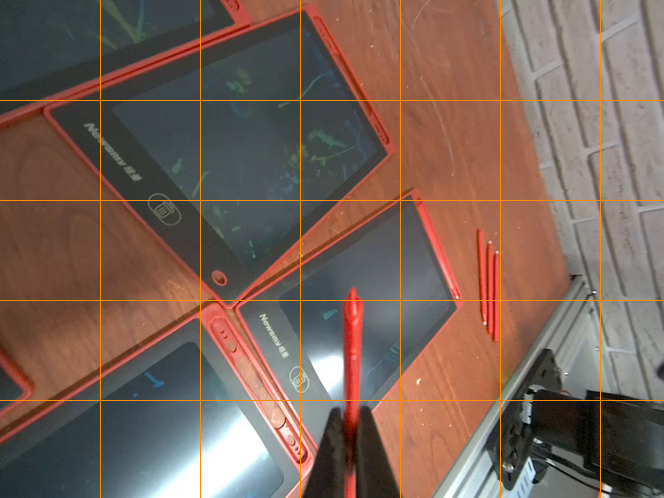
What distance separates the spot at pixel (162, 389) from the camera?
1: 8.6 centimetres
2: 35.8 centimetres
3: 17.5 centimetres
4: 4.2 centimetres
3
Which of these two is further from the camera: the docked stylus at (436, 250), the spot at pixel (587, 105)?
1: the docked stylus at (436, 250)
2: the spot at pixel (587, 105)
2
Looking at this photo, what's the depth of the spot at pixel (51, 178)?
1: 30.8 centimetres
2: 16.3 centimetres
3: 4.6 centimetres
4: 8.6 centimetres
2
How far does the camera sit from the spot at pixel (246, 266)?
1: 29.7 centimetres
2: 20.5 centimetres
2
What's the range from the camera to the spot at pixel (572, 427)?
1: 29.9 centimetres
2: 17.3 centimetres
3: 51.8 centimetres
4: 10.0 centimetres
1
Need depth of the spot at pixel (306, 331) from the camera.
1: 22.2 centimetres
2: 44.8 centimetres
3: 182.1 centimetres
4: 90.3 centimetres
1
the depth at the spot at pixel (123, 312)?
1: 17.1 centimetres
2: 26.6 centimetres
1
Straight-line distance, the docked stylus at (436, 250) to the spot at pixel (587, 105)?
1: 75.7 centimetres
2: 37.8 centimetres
2
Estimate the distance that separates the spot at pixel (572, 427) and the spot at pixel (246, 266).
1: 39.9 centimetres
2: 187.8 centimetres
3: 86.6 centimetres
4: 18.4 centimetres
1
